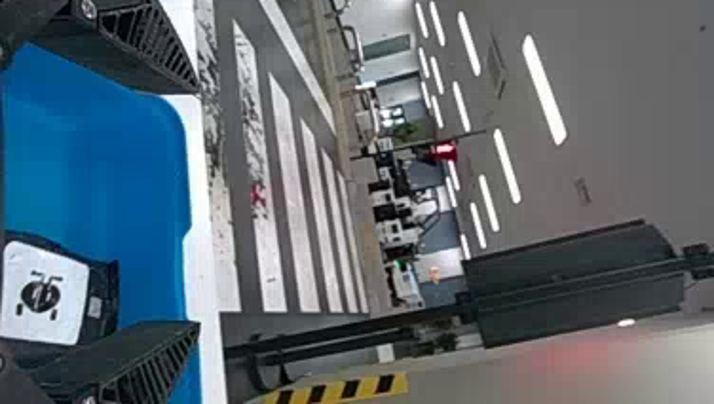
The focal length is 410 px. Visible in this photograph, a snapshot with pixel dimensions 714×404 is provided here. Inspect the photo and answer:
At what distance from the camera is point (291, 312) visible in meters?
3.040

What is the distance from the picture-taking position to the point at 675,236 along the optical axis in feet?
9.344

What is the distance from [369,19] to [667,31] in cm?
657.8

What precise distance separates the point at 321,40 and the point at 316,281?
5.071 m

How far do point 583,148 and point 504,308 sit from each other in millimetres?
3074

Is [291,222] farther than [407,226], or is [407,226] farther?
[407,226]

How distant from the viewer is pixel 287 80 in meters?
4.597

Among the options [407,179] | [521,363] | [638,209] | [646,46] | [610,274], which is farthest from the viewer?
[407,179]

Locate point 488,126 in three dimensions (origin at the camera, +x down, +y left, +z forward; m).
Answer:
(-1.260, -2.180, 6.878)

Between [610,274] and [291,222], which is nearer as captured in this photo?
[610,274]

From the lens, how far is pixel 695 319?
221.6cm

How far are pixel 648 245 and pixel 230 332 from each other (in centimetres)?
186.7

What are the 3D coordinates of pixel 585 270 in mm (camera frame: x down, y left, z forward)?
(245, -818, 1484)

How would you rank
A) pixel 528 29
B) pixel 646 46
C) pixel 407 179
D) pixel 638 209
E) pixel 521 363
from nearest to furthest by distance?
pixel 521 363
pixel 646 46
pixel 638 209
pixel 528 29
pixel 407 179

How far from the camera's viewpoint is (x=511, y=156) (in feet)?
20.645

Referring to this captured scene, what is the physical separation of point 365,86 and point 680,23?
666.3cm

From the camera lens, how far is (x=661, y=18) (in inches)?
100.50

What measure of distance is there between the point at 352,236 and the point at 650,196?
414.1 centimetres

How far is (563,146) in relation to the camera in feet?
14.368

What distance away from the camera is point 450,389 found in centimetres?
210.8

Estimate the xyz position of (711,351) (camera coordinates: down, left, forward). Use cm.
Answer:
(69.5, -163.6, 192.7)

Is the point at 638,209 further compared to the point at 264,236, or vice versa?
the point at 638,209

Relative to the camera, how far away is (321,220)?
15.496 ft
